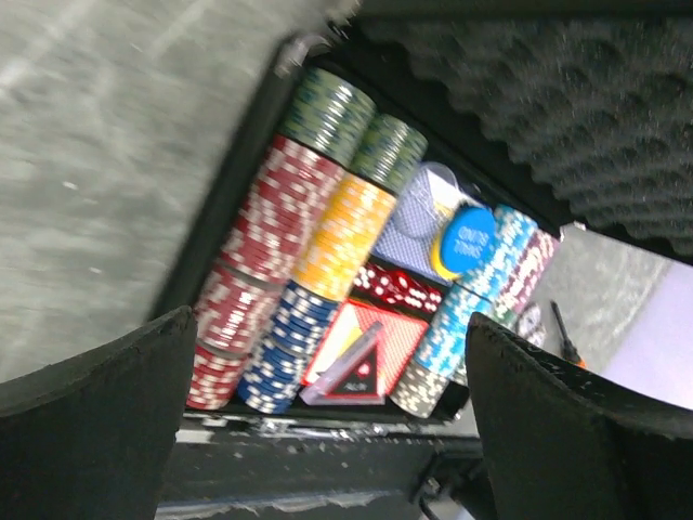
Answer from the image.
How much distance separates the camera from the point at (x=630, y=43), in inches? Digits only.
5.3
How big is the depth gap between the point at (x=256, y=112) and the point at (x=623, y=412), in inches? Digits only.
6.2
For this image, determine the depth of the point at (x=331, y=129). Measure in inches. Digits only.
8.7
How far away does the point at (x=430, y=56) sit from the point where this was shot, in inches? Digits only.
8.6
How much is the distance from the point at (x=331, y=129) to the point at (x=630, y=43), in inches? Digits only.
4.9
is the point at (x=565, y=176) closer than 6 inches to the camera
no
depth of the point at (x=56, y=324)
Measure in inches. Digits only.
9.2
